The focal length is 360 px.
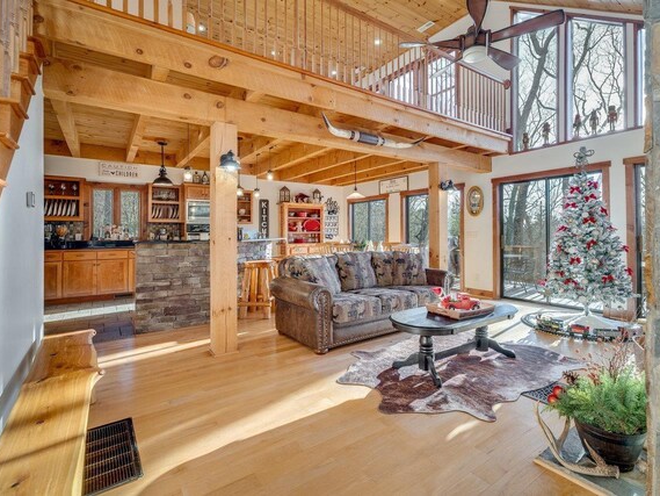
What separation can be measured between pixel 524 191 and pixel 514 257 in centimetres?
116

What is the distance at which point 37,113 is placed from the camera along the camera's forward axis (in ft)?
8.84

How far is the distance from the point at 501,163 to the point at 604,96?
168 centimetres

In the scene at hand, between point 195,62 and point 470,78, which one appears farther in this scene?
point 470,78

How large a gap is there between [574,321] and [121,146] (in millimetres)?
7894

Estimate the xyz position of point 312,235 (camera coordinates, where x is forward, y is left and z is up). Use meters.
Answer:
(9.46, 0.45, 0.34)

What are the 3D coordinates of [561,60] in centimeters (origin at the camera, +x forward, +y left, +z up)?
(543, -365, 294)

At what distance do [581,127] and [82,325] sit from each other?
7.60 m

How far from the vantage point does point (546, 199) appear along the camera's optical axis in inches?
224

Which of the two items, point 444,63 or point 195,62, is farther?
point 444,63

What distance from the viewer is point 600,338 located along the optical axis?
12.6ft

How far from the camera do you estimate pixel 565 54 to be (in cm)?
539

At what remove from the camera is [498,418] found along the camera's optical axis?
2278 millimetres

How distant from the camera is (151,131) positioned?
18.4ft

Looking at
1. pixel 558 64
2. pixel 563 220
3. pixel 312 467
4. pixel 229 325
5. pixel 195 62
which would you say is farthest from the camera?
pixel 558 64

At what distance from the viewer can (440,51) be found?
14.4 feet

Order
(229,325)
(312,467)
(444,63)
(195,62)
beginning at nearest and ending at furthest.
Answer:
(312,467), (195,62), (229,325), (444,63)

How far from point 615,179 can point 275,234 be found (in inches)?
268

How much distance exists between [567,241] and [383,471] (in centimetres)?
384

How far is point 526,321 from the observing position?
4.61m

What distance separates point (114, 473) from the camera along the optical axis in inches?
73.4

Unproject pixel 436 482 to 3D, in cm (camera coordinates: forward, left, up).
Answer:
(173, -53, -115)

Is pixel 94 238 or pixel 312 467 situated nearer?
pixel 312 467
